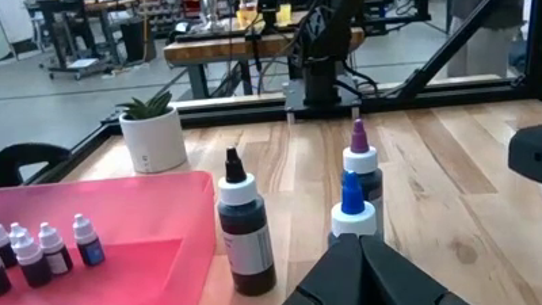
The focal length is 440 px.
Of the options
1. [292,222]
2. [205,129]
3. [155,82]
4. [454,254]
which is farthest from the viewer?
[155,82]

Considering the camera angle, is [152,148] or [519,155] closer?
[519,155]

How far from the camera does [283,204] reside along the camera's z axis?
1.592 feet

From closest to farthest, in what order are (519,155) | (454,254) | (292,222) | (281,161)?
(519,155) < (454,254) < (292,222) < (281,161)

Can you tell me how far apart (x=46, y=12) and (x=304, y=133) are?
167.90 inches

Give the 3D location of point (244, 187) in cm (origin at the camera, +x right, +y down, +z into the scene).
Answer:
(-1.8, 2.6, 32.3)

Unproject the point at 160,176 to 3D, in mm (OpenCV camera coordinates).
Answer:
(-100, 23, 420)

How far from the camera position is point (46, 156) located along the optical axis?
0.648m

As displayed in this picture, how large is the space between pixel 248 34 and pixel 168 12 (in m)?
2.207

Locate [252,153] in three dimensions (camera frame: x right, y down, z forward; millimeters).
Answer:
(-24, 3, 634)

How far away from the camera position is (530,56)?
669mm

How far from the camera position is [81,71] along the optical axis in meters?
4.260

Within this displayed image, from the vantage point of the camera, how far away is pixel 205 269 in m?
0.374

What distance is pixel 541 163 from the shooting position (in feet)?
0.769

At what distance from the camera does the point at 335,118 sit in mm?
733

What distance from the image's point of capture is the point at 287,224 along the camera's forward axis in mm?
443

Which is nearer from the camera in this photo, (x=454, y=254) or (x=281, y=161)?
(x=454, y=254)

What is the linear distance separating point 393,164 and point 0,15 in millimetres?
4723

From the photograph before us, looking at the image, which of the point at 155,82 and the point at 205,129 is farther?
the point at 155,82

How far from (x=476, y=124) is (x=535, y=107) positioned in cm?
12.5

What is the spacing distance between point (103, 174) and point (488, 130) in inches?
21.21

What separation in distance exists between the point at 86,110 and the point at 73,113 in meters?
0.083

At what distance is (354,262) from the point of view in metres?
0.084
